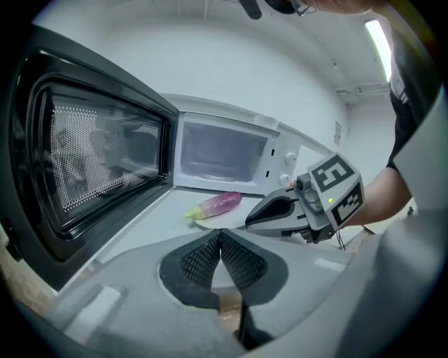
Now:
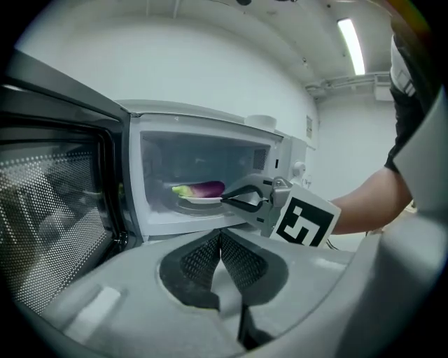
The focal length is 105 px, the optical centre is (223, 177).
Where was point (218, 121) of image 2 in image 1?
[229, 119]
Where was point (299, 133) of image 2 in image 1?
[325, 139]
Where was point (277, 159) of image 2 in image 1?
[273, 149]
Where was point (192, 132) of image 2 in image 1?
[213, 125]
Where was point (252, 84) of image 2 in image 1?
[279, 85]
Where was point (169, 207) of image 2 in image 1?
[192, 173]
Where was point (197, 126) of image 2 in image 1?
[216, 121]
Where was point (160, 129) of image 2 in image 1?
[195, 121]
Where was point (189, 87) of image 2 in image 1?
[219, 86]
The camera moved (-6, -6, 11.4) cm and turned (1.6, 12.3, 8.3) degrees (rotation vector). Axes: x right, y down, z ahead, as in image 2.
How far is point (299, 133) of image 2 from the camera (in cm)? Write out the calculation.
Same point in image 1: (325, 139)
Lens distortion: too large to triangulate
Depth ≈ 196.2 cm
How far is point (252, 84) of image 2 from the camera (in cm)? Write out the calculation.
Same point in image 1: (279, 85)
Lens distortion: too large to triangulate
Depth ≈ 123.6 cm
